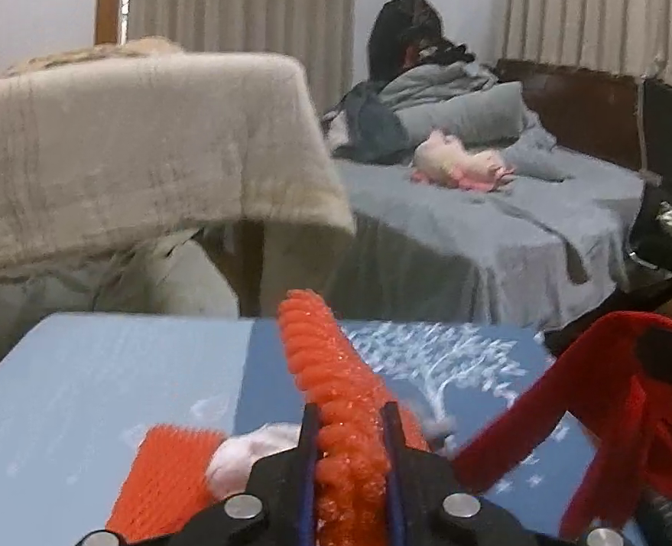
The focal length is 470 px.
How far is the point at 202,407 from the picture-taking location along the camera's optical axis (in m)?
0.374

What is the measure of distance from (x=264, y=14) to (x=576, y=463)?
9.183 ft

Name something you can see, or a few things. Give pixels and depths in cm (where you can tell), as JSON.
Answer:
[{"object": "orange bubble-wrap sheet", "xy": [342, 387]}, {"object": "blue table", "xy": [44, 425], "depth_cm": 33.0}]

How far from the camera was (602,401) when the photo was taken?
16.5 centimetres

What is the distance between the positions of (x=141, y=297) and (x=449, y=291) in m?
1.141

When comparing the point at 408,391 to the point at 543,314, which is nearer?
the point at 408,391

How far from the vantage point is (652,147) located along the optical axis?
1.148m

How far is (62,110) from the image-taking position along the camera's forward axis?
21.46 inches

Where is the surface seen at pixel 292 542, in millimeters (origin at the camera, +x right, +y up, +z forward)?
(-8, -46, 70)

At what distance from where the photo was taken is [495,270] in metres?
0.922

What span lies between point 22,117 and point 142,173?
0.674ft

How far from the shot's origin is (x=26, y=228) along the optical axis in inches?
22.40

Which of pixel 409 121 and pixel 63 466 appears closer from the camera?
pixel 63 466

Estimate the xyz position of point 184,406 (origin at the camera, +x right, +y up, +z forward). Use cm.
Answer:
(-12.9, -11.2, 37.3)

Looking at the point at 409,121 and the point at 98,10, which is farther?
the point at 98,10

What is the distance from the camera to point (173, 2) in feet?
7.054

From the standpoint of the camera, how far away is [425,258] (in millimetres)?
1000

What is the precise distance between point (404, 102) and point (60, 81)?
1513 mm
